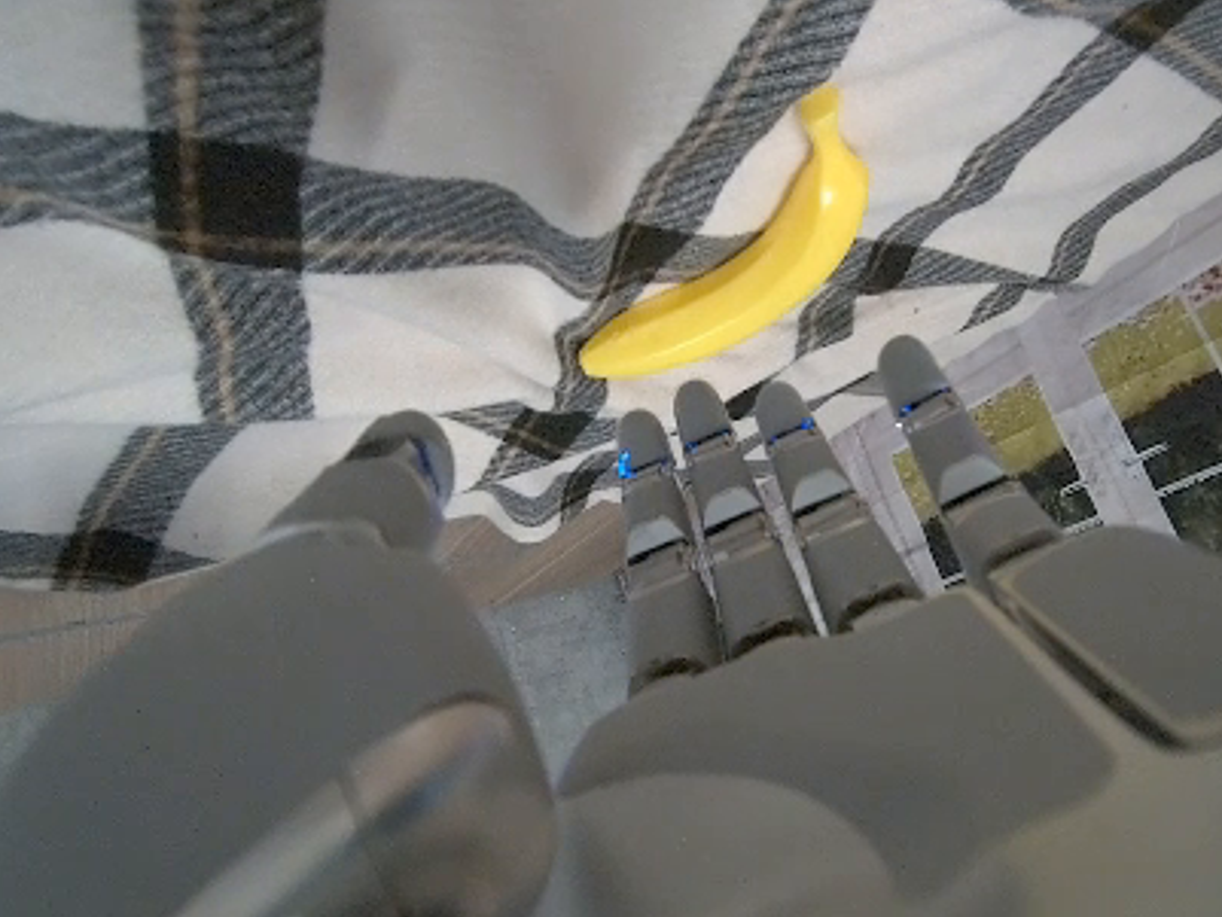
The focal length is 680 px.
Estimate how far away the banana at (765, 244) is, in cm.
30.2
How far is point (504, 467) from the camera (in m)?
0.411
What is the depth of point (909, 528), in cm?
67.9
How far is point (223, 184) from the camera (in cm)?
19.2
